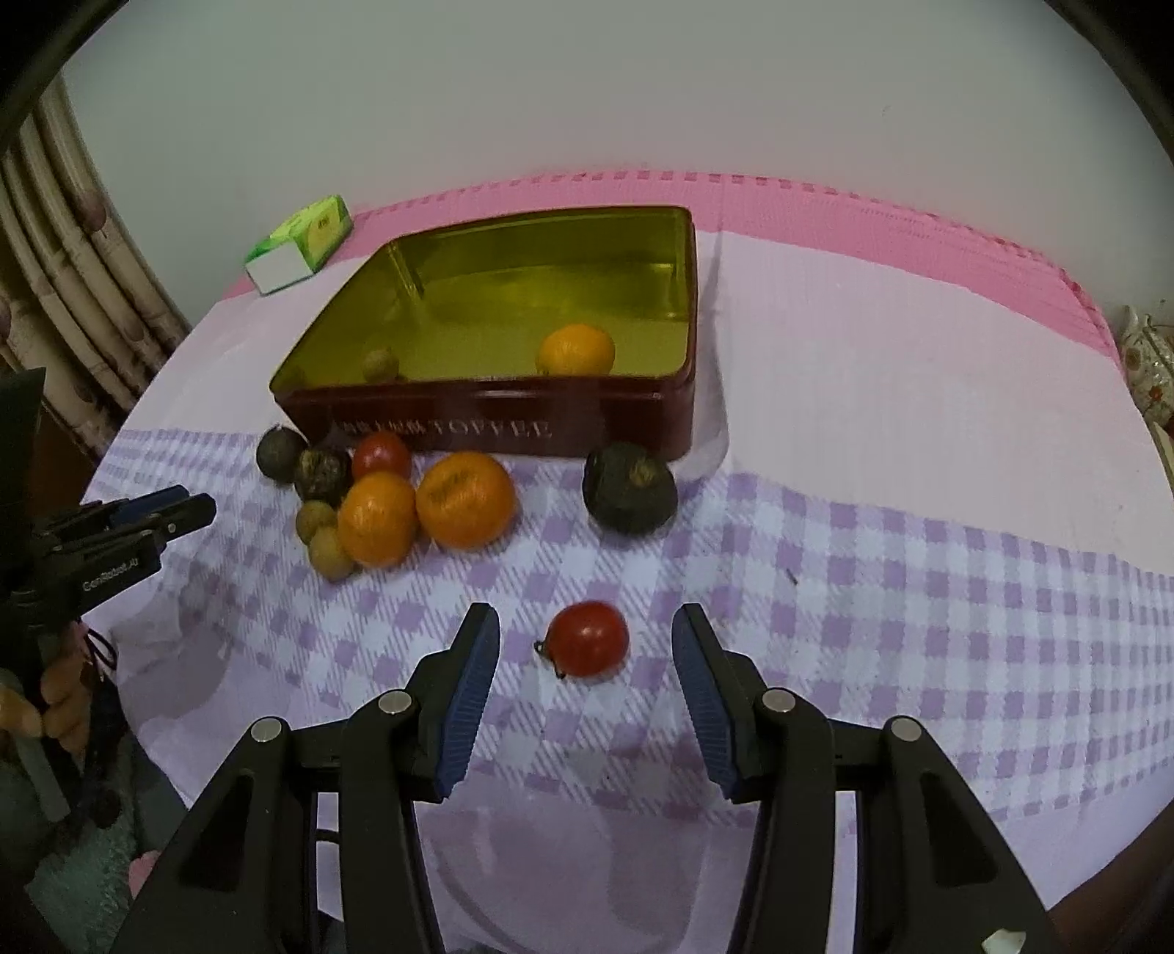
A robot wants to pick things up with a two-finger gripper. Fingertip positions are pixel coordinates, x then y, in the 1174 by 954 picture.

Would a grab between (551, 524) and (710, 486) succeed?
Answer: Yes

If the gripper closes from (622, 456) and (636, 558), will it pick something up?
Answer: No

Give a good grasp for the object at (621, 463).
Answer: [[541, 501], [723, 504]]

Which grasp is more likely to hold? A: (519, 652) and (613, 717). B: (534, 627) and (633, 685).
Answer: B

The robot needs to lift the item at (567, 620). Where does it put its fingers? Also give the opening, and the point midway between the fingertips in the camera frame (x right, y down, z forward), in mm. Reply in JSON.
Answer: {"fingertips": [[558, 596], [615, 705]], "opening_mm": 48, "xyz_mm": [1, 55, 160]}

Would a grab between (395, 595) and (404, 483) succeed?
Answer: Yes

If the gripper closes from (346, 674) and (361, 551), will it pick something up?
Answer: No

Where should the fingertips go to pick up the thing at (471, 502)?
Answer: [[383, 605], [409, 476]]

